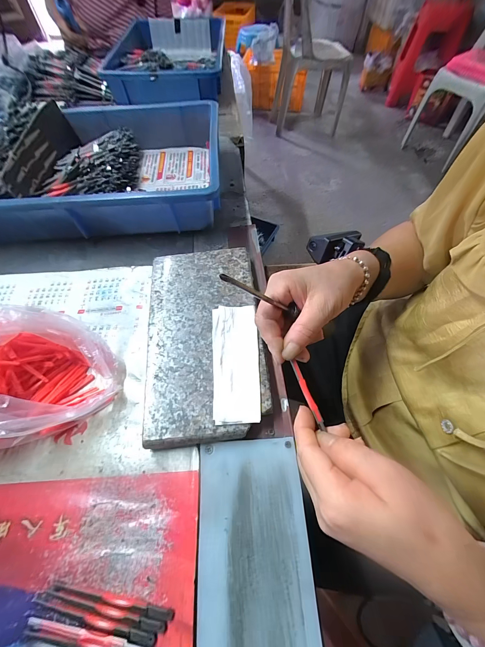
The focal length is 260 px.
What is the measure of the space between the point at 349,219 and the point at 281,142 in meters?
0.86

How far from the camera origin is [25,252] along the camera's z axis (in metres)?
0.42

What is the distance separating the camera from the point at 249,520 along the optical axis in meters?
0.23

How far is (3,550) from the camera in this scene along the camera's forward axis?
0.749ft

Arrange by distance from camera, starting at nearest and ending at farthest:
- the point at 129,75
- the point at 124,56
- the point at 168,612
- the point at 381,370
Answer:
the point at 168,612 → the point at 381,370 → the point at 129,75 → the point at 124,56

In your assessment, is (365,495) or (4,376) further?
(4,376)

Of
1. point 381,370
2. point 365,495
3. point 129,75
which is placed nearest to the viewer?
point 365,495

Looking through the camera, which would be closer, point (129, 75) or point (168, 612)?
point (168, 612)

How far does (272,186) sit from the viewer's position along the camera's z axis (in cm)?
157.1

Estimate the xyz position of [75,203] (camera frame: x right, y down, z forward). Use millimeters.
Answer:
(-233, -167, 359)

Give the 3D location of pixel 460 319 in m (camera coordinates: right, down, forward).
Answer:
(0.195, -0.003, 0.229)

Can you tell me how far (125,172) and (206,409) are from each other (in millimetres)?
451

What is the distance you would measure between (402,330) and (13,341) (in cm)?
42.9

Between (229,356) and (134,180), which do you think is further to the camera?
(134,180)

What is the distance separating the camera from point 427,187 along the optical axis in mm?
1484

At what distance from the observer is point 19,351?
0.923ft

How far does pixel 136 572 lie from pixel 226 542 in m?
0.08

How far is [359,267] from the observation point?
0.856ft

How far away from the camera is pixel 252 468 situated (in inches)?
9.74

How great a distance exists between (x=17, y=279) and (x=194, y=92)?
2.061 feet

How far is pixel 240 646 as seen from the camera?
7.47 inches

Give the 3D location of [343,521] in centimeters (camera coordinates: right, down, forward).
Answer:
(6.3, 12.2, 15.9)

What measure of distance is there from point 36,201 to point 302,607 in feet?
1.75
